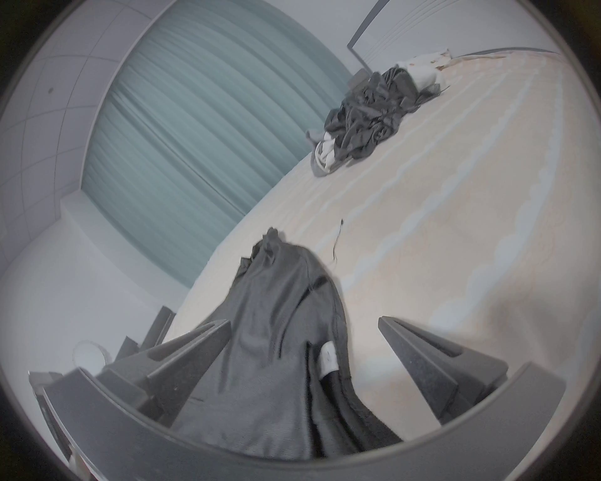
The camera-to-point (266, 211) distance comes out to 0.703 meters.
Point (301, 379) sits 0.095 meters from the camera.
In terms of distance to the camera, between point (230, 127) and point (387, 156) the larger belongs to point (230, 127).
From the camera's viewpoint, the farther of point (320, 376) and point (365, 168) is point (365, 168).
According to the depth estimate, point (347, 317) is 0.120 meters from the camera.
